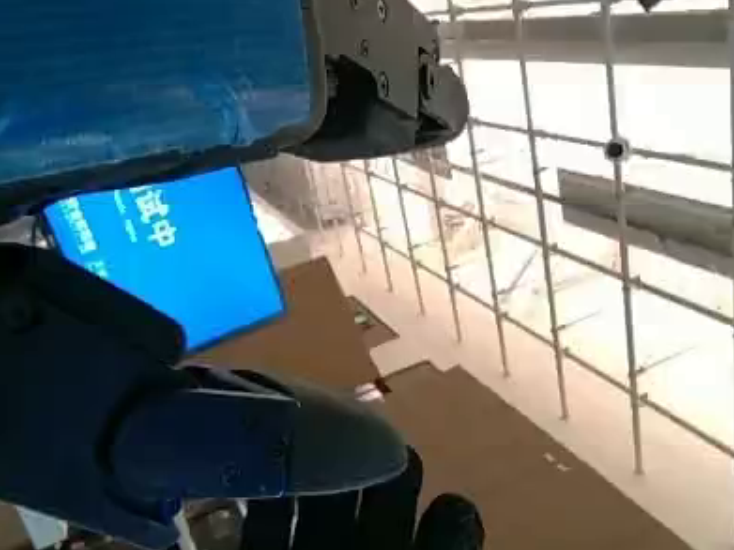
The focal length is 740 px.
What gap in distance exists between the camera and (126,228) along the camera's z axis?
119.9 centimetres

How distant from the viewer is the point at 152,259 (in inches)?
48.45

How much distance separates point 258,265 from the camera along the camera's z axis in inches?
51.69

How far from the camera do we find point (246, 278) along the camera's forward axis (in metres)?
1.310

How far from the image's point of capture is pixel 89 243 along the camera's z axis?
3.861ft

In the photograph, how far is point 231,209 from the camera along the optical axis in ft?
4.164

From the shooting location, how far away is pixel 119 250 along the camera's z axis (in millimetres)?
1202

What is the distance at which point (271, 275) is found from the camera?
132.8 centimetres
